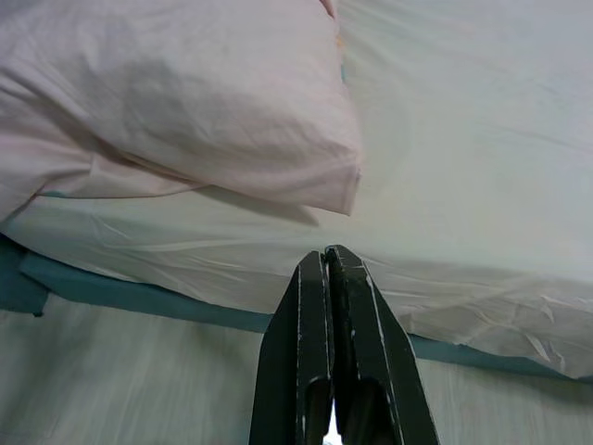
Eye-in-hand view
From the camera's viewpoint, is the surface at column 80, row 256 closer in than the surface at column 213, row 416? Yes or no?
=> Yes
Quick one: the surface at column 18, row 95 or the surface at column 276, row 205, which is farther out from the camera?
=> The surface at column 276, row 205
which is nearer, the surface at column 264, row 121 or the surface at column 225, row 234
=> The surface at column 264, row 121
Please report the distance between the lens and the surface at column 350, row 204. Use centimetres.
=> 34.4 cm
How much is the distance from the surface at column 225, row 234 to the surface at column 276, row 205? Use centimetres.
=> 6.1 cm
how far the surface at column 18, row 95 from the surface at column 80, row 256
Use centimetres.
=> 23.1 cm
Say how far the surface at column 264, row 121 is from the surface at column 350, row 204. Use centimetres.
=> 10.7 cm
